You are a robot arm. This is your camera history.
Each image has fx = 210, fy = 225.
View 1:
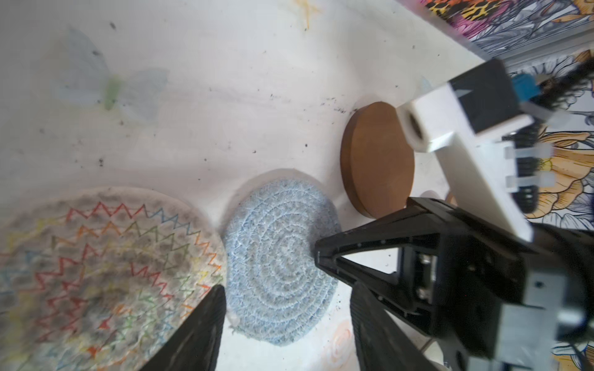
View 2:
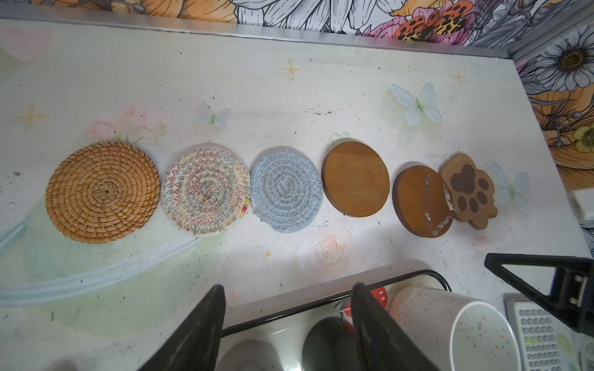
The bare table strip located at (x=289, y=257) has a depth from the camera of 0.27 metres.
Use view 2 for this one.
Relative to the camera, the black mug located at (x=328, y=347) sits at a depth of 0.21 metres.
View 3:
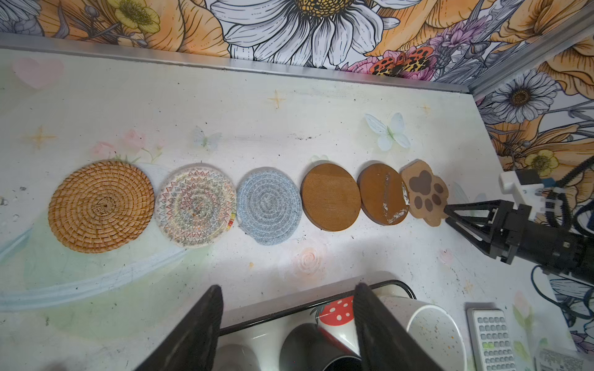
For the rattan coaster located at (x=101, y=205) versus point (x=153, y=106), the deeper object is point (x=153, y=106).
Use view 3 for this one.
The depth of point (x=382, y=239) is 0.37 metres.
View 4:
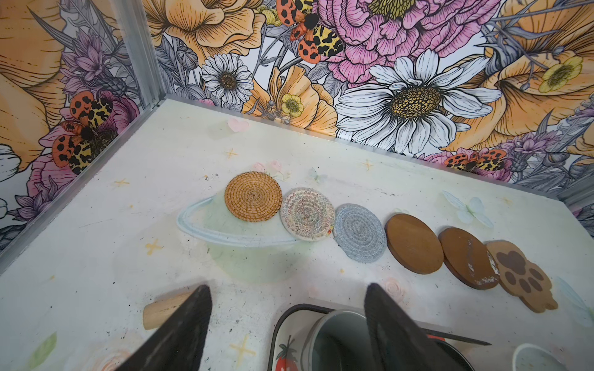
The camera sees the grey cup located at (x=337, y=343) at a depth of 0.26 metres.
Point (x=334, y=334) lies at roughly 0.25 metres from the camera.
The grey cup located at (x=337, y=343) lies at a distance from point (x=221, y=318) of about 0.15 metres.
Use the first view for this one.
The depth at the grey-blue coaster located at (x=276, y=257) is 0.14 metres.
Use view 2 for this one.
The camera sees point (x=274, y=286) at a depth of 0.26 metres.
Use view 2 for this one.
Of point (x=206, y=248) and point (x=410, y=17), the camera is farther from point (x=410, y=17).
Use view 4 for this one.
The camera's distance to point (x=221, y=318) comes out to 0.28 metres.
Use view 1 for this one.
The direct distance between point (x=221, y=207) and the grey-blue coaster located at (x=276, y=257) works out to 0.05 metres.
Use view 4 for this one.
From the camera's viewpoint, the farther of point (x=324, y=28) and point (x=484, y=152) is point (x=484, y=152).
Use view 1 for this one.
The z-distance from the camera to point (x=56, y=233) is 0.08 metres.
